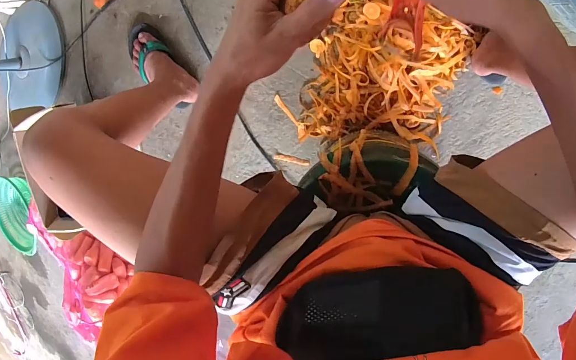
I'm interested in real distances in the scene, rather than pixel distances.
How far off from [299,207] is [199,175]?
0.594 ft

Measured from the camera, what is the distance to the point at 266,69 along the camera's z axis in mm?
282

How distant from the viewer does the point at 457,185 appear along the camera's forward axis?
14.87 inches

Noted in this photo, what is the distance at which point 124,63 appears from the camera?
2.727 ft

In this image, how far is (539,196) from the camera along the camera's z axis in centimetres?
30.1

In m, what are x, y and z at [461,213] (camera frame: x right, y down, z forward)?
(0.201, 0.041, 0.366)

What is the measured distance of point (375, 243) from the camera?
1.164 feet

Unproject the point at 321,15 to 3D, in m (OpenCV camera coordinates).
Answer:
(0.027, -0.131, 0.254)

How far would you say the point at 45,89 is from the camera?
0.90 meters

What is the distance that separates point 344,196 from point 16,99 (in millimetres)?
1168

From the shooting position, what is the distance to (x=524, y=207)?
309mm

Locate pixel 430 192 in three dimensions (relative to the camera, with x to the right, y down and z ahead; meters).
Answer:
(0.185, 0.018, 0.425)

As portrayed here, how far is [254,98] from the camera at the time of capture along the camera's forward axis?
0.79 metres

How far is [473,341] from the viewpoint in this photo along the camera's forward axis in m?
0.29

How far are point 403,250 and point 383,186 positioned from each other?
150mm

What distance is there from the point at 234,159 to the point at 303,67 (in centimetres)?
28.2

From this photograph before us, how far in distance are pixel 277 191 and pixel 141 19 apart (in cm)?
66.5
